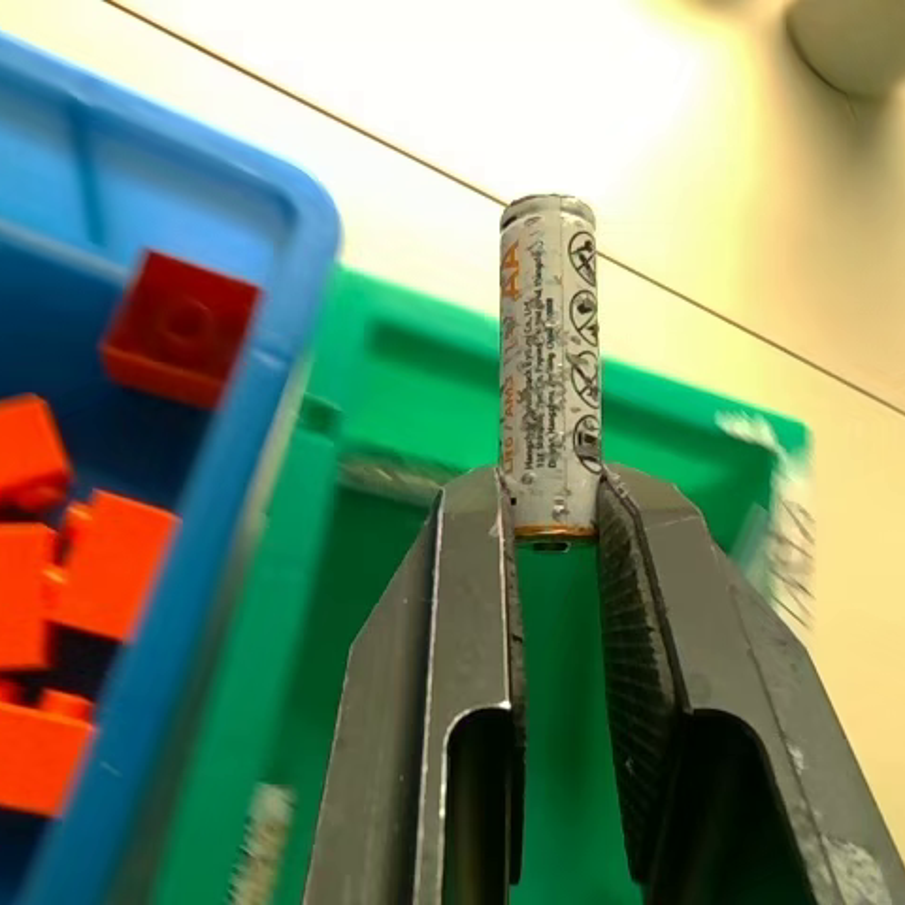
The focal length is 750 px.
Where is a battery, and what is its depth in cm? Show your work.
Location: (547, 368)
Edge pixels: (500, 366), (600, 366)
Span in the image = 600 - 500 = 100 px
Actual span: about 1.4 cm
Depth = focal length * actual span / span in the image = 750 * 1.4 / 100 = 10.5 cm
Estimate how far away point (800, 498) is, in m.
0.18
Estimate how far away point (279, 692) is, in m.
0.12
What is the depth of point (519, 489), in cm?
9.5
